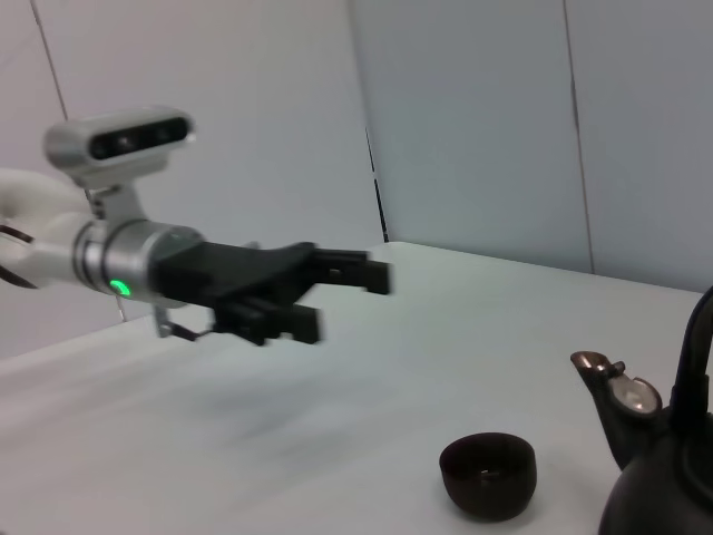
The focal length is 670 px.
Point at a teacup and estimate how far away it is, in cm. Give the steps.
Pixel: (487, 476)
Edge pixels: (442, 477), (536, 477)
Span in pixels = 536 - 442 = 94 px
Real span ≈ 4.8 cm
Distance from the camera = focal length · real span / span in pixels = 670 · 4.8 / 94 = 34.2 cm
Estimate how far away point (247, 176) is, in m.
0.91
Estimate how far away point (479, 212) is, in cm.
84.5
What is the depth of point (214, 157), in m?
0.88
